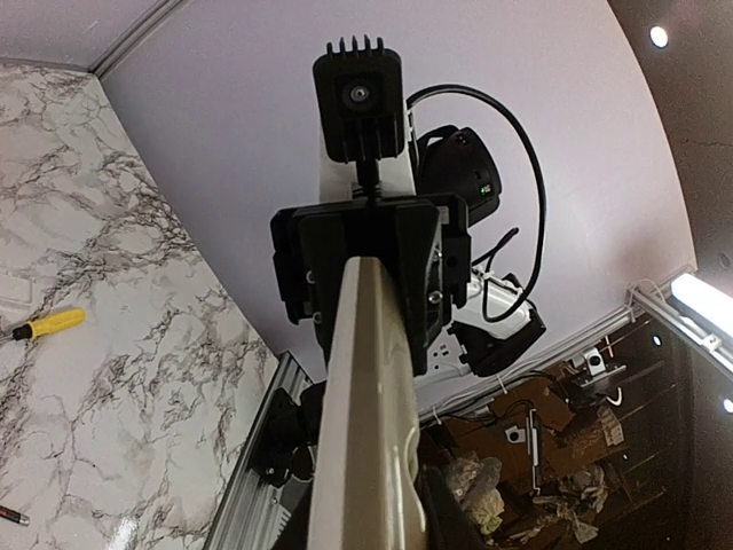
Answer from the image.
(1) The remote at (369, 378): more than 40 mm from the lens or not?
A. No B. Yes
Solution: B.
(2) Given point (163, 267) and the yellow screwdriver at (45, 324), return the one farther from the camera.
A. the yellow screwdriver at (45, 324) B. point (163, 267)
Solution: B.
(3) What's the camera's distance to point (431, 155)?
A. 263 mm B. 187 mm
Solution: A.
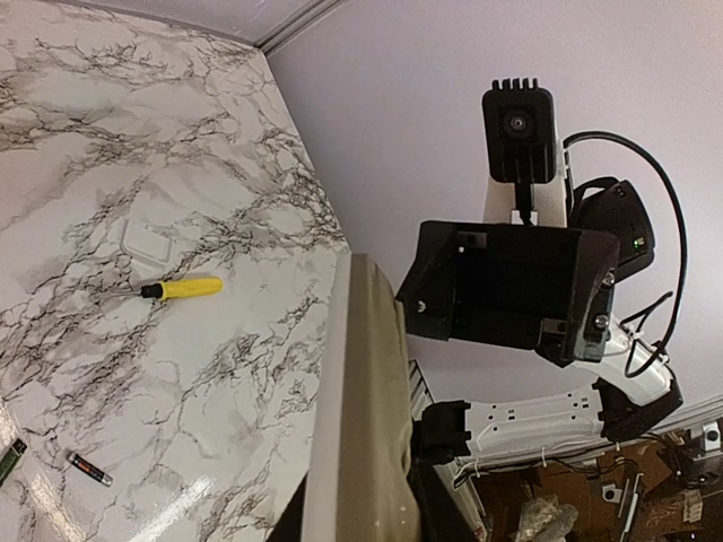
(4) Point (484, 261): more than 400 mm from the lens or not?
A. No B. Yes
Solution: A.
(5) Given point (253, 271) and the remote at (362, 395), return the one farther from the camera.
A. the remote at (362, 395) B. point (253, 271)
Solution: B.
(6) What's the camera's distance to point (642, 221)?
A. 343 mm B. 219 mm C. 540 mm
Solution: B.
